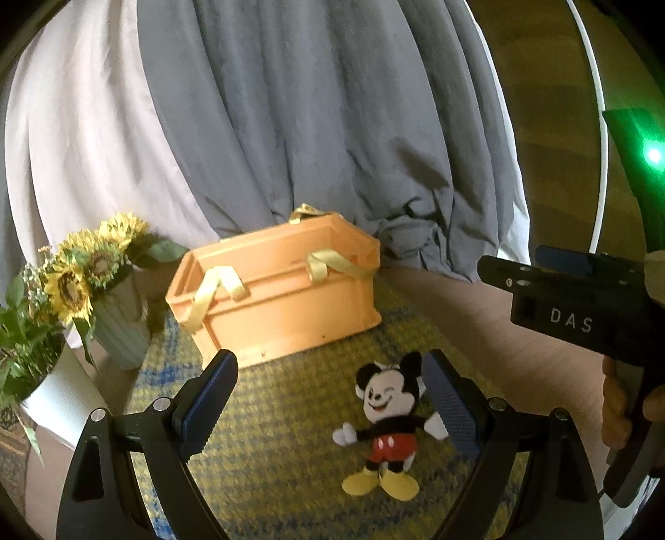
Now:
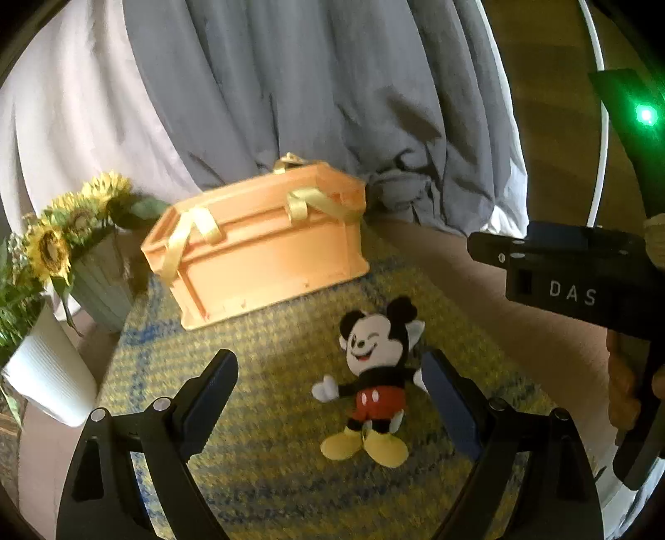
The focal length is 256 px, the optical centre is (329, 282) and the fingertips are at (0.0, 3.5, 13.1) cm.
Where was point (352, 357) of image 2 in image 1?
[369, 407]
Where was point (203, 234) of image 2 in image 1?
[228, 291]
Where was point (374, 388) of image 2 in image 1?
[389, 435]
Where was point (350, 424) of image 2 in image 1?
[368, 465]
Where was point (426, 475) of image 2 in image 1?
[434, 505]
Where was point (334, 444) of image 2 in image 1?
[354, 482]
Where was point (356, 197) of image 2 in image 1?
[371, 257]
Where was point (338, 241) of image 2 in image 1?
[354, 296]
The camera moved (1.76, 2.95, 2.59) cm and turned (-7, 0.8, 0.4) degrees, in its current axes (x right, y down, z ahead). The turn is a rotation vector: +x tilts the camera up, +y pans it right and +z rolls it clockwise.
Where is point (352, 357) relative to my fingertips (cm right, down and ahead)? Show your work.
Match in image 1: (369, 407)
Lens distortion: too large to triangulate
Depth by eye ≈ 22.6 cm
Right of the camera ≈ 2.1 cm
Down from the camera ≈ 6.9 cm
From the fingertips = (right, down, depth) − fingertips = (2.1, 6.9, 22.6) − (0.0, 3.5, 13.1) = (2.1, 3.4, 9.5) cm
Between the fingers? no
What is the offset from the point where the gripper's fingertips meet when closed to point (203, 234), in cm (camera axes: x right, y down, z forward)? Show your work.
Match in image 1: (228, 291)
Lens distortion: too large to triangulate
Depth by eye ≈ 24.6 cm
Right of the camera ≈ -13.5 cm
Down from the camera ≈ -5.2 cm
From the fingertips = (right, down, depth) − fingertips = (-13.5, -5.2, 24.6) − (0.0, 3.5, 13.1) = (-13.5, -8.7, 11.5) cm
Between the fingers? no
